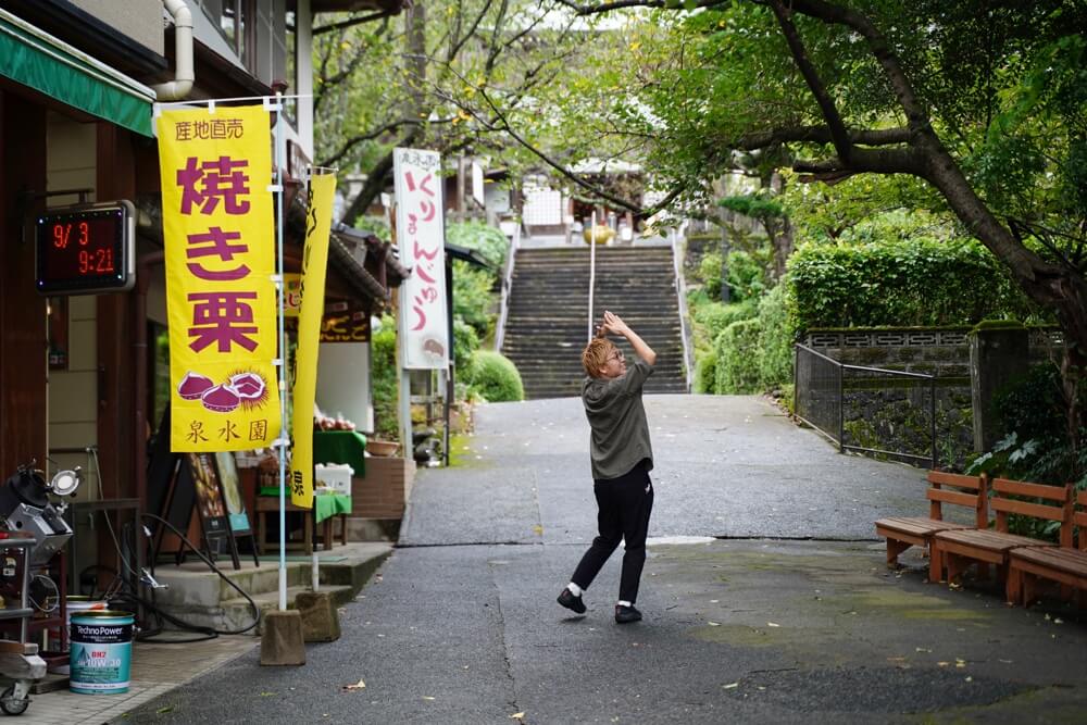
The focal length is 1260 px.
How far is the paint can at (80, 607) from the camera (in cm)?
770.3
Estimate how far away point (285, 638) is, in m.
7.62
